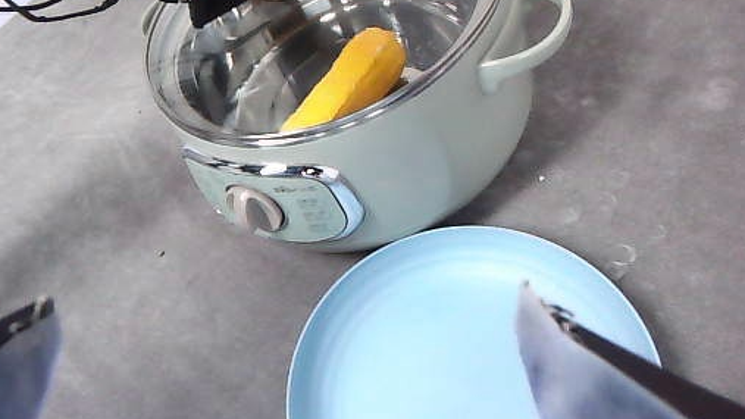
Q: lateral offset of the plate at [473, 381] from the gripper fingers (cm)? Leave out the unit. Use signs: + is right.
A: 10.1
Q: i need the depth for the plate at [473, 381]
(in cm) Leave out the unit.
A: 37.4
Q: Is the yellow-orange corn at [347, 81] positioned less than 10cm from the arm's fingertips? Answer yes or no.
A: no
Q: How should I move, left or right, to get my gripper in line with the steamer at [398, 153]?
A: right
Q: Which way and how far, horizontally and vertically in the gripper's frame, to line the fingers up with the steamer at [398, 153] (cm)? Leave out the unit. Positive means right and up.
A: (5.8, -4.3)
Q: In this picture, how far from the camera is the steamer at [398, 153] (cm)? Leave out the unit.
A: 36.7
